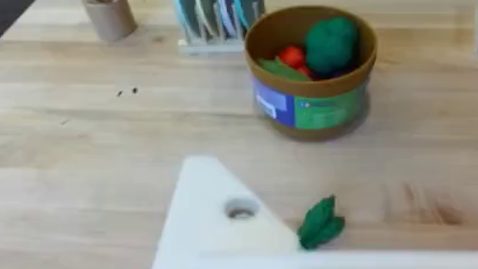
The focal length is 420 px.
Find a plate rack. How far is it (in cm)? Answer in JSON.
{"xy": [212, 45], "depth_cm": 59.0}
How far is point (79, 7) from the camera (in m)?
0.697
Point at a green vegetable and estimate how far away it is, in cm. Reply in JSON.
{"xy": [320, 223], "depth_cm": 37.5}
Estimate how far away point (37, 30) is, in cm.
65.1
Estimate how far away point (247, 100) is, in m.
0.523
